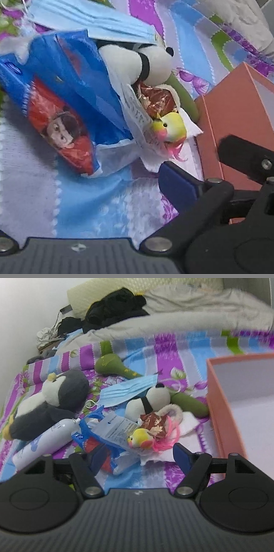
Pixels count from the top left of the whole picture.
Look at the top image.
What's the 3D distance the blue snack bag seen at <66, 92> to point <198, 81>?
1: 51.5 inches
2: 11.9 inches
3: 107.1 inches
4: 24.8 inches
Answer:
2
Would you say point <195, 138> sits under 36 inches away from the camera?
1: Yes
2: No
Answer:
1
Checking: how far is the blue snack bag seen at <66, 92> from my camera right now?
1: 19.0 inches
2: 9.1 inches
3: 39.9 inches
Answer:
2
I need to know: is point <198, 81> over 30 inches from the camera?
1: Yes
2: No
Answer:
2
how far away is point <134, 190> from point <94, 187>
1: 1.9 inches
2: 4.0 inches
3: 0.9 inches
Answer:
1
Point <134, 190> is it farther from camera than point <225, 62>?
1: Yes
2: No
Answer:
2
